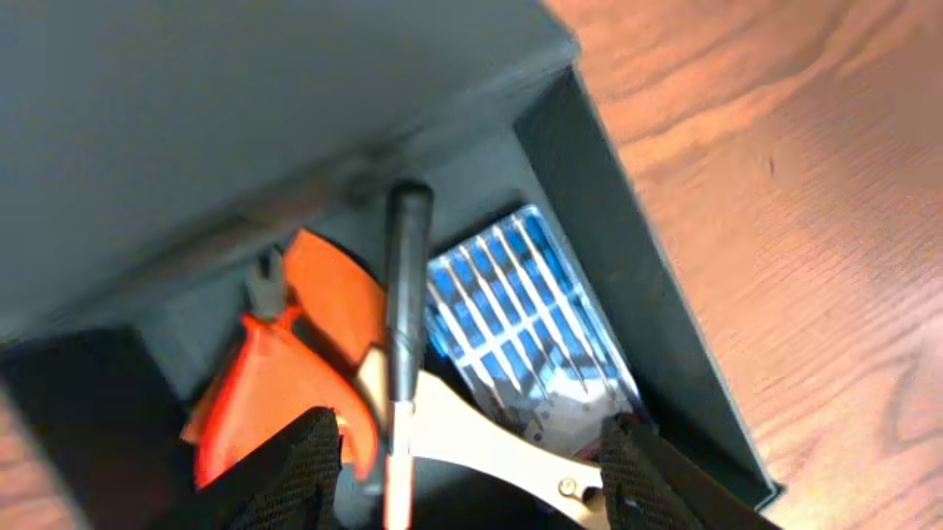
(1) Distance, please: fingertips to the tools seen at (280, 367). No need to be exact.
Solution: It measures 5in.
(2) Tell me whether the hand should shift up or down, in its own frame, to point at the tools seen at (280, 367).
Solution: Go down.
